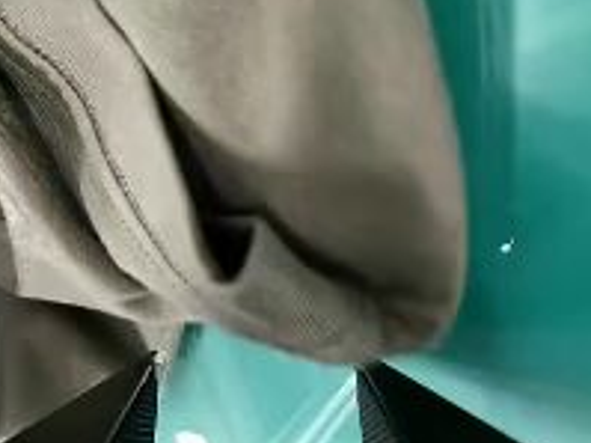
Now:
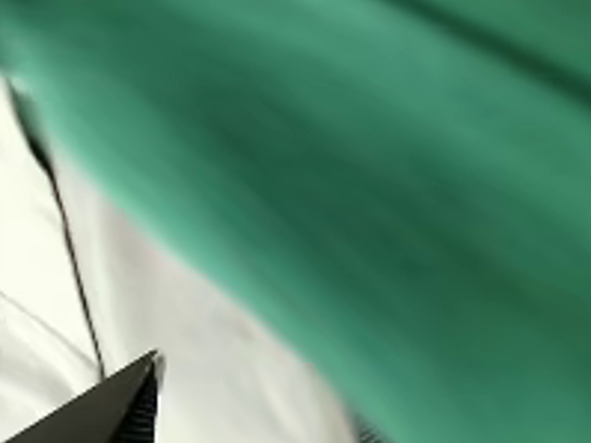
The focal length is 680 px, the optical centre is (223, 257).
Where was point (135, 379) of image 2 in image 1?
on the gripper
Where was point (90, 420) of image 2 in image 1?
on the gripper
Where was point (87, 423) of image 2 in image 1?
on the gripper
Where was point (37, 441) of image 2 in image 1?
on the gripper
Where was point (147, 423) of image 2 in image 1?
on the gripper
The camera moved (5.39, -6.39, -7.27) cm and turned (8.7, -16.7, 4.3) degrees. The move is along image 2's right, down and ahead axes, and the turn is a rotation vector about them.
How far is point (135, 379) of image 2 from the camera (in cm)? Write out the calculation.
In image 1: it moves with the camera, so can't triangulate
Depth by eye ≈ 17.4 cm
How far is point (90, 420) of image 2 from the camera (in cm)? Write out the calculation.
In image 1: it moves with the camera, so can't triangulate
Depth by eye ≈ 14.9 cm
